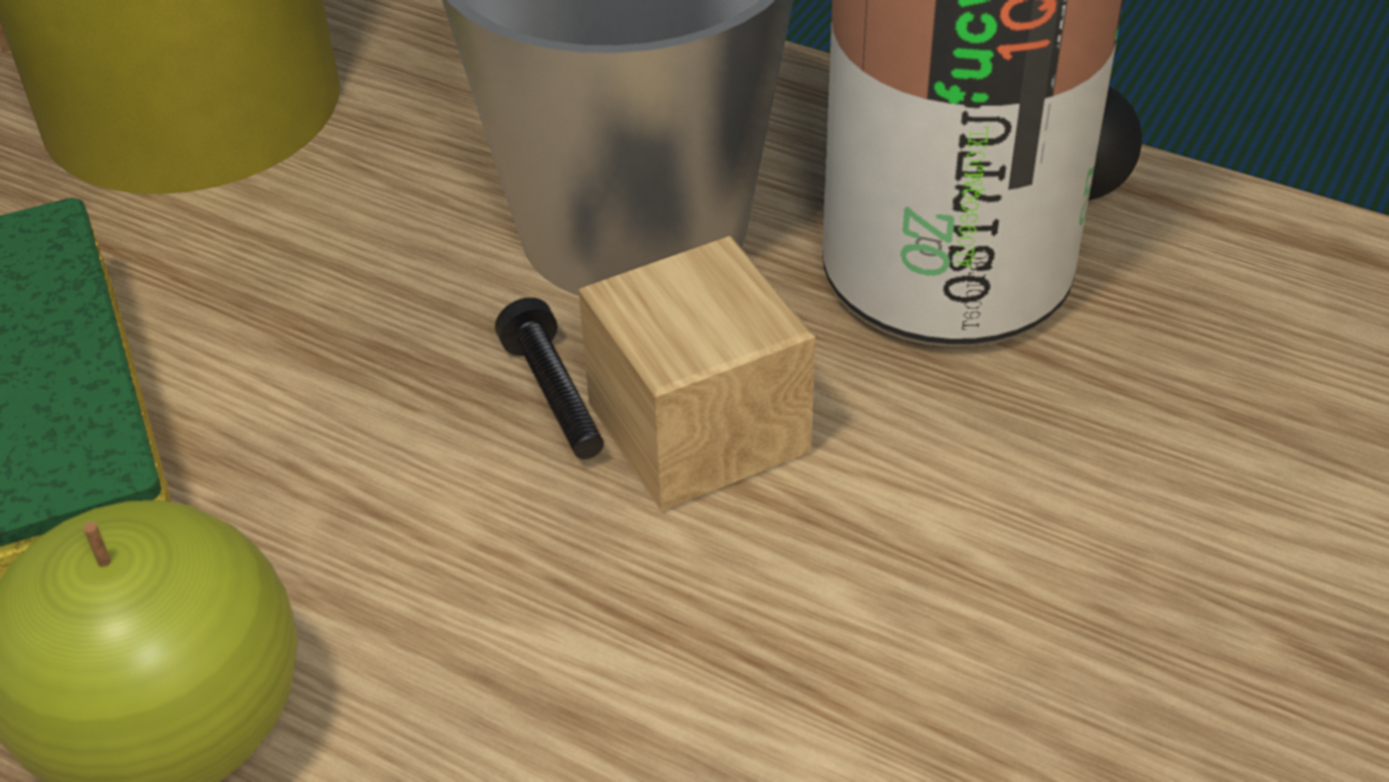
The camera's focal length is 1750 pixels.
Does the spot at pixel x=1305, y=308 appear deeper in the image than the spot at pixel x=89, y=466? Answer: Yes.
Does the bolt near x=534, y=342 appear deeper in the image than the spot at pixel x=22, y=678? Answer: Yes.
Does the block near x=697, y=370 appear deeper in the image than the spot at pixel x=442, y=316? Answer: No.
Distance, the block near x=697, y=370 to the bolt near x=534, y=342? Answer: 65mm.
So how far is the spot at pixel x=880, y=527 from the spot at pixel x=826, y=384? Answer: 48mm.
